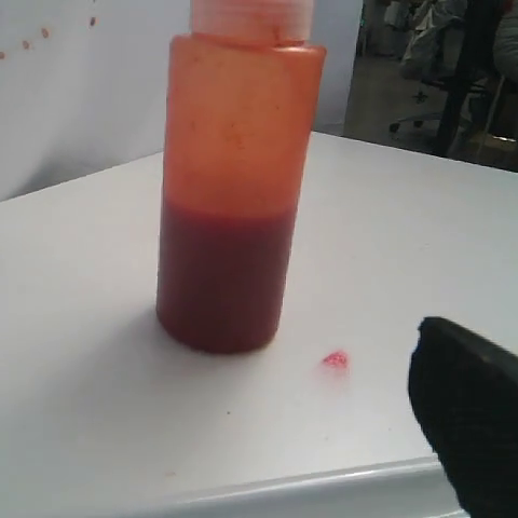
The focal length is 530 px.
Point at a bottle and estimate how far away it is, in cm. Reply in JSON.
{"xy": [245, 70], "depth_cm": 21.3}
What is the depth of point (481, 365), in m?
0.086
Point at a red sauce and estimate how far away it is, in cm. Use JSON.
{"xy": [223, 264], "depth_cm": 24.6}
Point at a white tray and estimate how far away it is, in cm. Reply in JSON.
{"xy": [408, 490], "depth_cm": 19.9}
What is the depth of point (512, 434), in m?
0.079
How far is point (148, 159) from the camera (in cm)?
56.5
